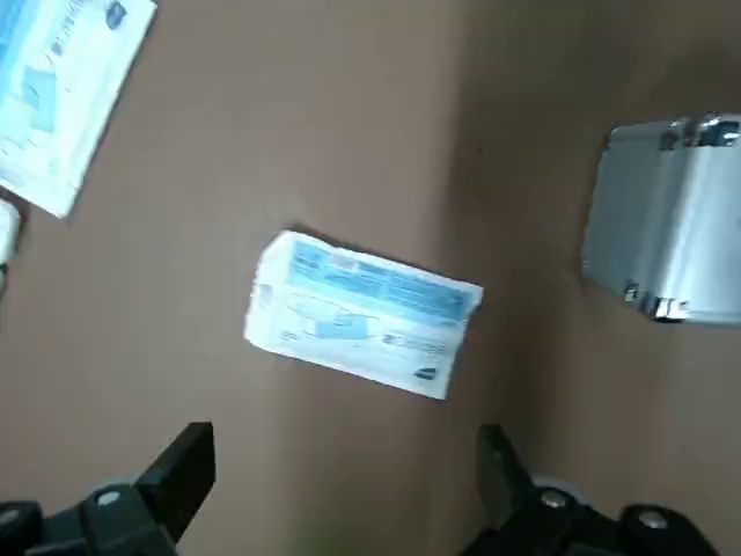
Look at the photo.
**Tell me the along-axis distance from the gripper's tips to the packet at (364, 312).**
344 millimetres from the fingertips.

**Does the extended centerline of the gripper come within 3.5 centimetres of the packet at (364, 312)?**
yes

